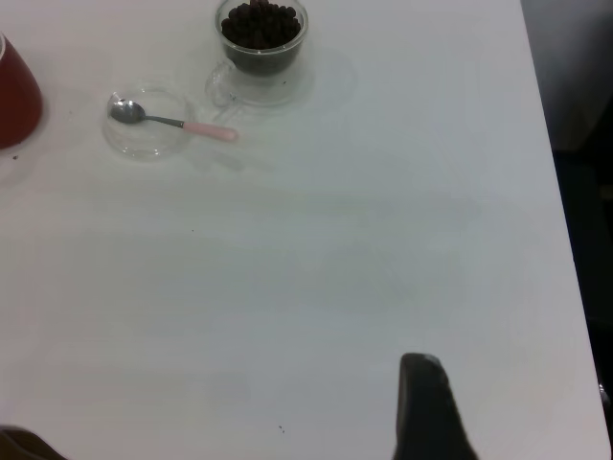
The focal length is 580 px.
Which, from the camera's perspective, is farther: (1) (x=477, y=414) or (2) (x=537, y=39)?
(2) (x=537, y=39)

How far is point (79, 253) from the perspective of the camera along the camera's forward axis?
50.4 centimetres

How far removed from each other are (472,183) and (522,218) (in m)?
0.06

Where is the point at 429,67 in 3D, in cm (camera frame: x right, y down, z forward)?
(13.6, -17.9, 62.3)

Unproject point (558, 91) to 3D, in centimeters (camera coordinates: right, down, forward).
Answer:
(45.0, -25.2, 102.8)

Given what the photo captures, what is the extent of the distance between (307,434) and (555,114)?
0.87 meters

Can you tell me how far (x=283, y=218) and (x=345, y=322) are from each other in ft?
0.37

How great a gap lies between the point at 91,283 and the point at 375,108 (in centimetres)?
32.0

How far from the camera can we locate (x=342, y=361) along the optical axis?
46.9cm

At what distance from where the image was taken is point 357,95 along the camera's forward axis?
602mm

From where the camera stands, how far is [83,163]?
1.796 ft

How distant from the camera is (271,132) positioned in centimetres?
57.5

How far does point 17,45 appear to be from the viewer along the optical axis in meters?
0.61

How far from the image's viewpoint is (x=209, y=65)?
0.61 m

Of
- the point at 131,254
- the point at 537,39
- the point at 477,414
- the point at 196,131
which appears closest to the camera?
the point at 477,414

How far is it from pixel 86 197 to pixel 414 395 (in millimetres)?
481

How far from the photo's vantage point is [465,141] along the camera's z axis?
57.9cm

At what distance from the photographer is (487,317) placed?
0.49 meters

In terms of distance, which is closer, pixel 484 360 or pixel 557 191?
pixel 484 360

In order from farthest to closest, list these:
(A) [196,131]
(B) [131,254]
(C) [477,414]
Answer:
(A) [196,131], (B) [131,254], (C) [477,414]

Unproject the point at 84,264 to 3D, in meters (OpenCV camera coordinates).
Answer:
(-0.185, 0.025, 0.500)

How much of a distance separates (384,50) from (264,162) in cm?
19.5
